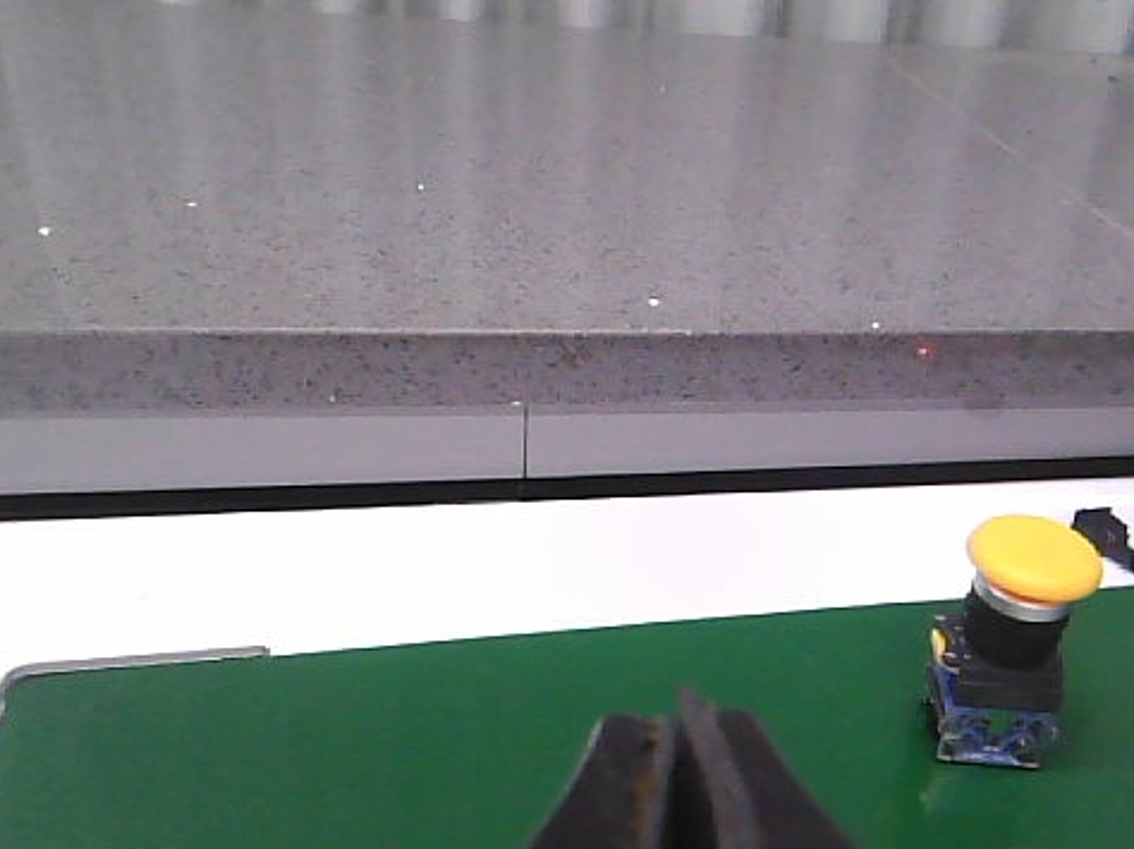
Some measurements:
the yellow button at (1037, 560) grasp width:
3.7 cm
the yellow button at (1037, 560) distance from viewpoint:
33.8 cm
